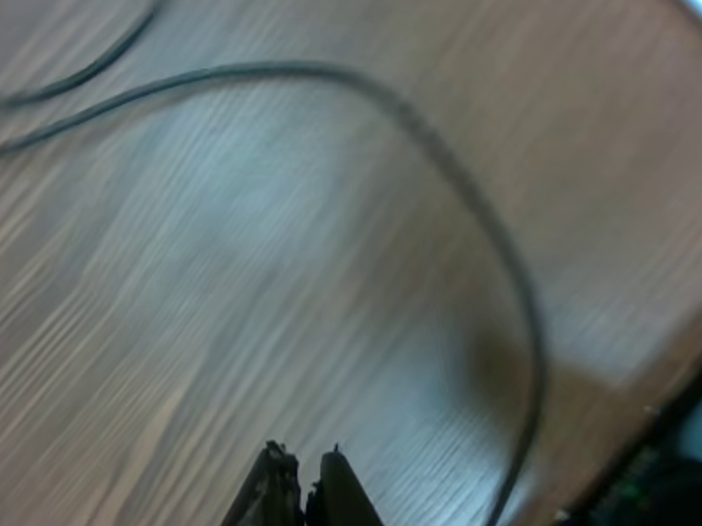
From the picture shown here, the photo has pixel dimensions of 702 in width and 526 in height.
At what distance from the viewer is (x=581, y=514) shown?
0.280 m

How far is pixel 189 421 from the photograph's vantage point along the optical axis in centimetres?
29.4

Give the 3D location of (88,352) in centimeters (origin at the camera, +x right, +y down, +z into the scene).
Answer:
(-13.6, 4.6, 28.7)

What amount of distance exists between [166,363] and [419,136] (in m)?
0.175

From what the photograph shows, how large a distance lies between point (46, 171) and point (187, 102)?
79mm

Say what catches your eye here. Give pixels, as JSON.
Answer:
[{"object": "black cable", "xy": [493, 226]}]

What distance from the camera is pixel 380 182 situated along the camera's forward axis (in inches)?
11.53

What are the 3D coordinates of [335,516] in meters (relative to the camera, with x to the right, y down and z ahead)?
(-0.002, 0.031, 0.070)

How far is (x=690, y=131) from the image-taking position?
304 millimetres

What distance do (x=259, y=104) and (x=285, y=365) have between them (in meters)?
0.133

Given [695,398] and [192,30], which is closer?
[192,30]

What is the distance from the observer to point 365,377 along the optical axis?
30.1 centimetres

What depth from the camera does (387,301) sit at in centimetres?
29.8

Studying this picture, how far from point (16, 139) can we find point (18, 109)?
0.048 ft

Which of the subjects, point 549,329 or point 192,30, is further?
point 549,329

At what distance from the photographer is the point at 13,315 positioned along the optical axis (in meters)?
0.282

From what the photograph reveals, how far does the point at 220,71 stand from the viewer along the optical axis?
28.1cm
